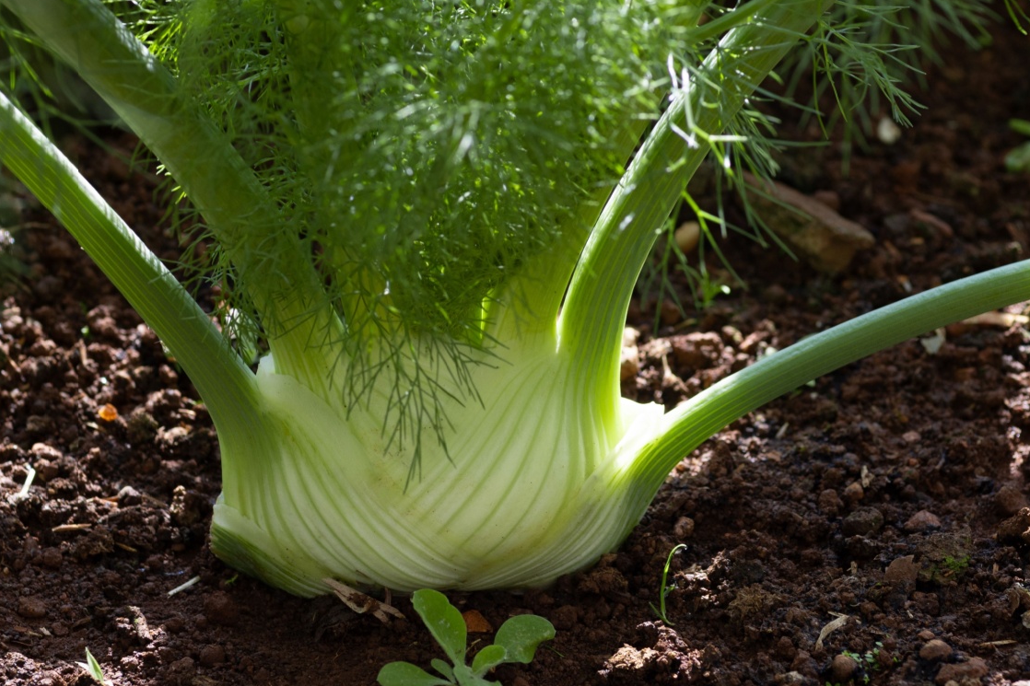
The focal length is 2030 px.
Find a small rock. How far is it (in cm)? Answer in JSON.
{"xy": [809, 226], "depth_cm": 59.1}
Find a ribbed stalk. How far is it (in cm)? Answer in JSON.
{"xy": [122, 88], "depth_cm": 44.2}
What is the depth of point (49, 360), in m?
0.543
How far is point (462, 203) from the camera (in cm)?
44.3
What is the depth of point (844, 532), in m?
0.490
